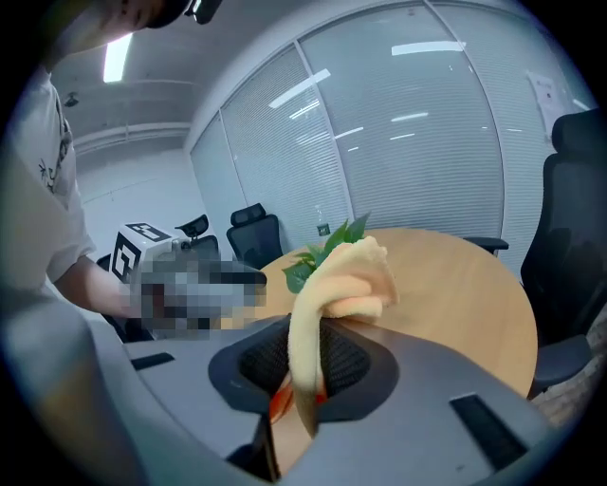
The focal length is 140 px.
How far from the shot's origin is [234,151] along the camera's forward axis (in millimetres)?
1247

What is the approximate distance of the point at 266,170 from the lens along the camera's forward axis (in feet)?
3.85

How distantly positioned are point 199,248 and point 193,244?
0.256 feet

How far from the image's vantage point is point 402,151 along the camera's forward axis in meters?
0.67

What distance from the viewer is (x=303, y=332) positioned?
8.7 cm

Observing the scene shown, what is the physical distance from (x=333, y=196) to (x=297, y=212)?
1.128ft

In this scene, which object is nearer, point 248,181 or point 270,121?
point 270,121

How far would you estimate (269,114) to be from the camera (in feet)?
3.05

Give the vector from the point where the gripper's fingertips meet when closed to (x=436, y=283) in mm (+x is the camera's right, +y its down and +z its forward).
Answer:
(358, 54, 194)

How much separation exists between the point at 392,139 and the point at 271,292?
1041mm

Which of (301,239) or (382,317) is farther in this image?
(301,239)

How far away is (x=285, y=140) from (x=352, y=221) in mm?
821

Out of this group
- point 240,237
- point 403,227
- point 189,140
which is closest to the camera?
point 403,227

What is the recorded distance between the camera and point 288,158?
40.73 inches

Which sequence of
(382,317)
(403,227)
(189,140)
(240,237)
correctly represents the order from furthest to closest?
1. (189,140)
2. (240,237)
3. (403,227)
4. (382,317)

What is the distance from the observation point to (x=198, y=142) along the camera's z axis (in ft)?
4.85

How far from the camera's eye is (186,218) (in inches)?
70.63

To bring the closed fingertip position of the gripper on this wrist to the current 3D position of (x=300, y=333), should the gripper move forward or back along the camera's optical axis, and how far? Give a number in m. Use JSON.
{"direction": "back", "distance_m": 0.020}

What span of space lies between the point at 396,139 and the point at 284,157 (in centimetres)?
81.9

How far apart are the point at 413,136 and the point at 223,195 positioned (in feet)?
6.34

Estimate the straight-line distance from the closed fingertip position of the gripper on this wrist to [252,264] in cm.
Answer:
127.0

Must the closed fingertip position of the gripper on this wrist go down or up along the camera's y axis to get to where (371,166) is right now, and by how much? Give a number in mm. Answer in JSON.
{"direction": "up", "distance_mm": 541}

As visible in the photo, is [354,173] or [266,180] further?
[266,180]

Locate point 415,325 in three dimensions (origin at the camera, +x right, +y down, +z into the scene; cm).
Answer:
(22.6, 16.9, 23.1)

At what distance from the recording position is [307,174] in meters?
1.02

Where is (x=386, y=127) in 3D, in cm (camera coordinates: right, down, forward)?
(47.7, -69.3, 65.2)

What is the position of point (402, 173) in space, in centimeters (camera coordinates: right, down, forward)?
(58.0, -42.6, 72.2)
